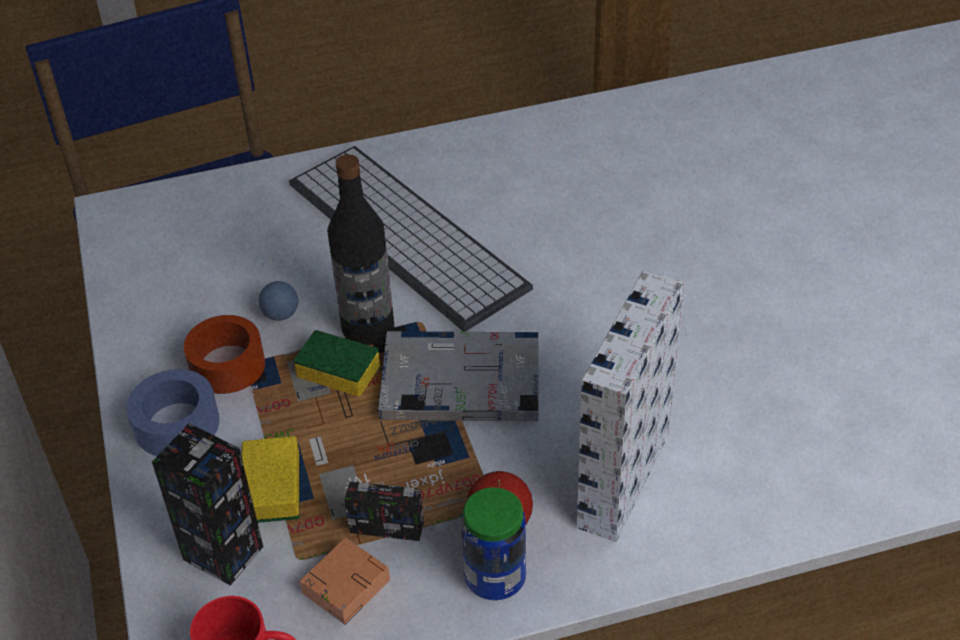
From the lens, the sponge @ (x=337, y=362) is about 1.89 metres away.
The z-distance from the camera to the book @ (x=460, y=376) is 1.89 metres.
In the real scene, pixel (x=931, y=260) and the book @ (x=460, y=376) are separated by 0.73 metres, point to point.
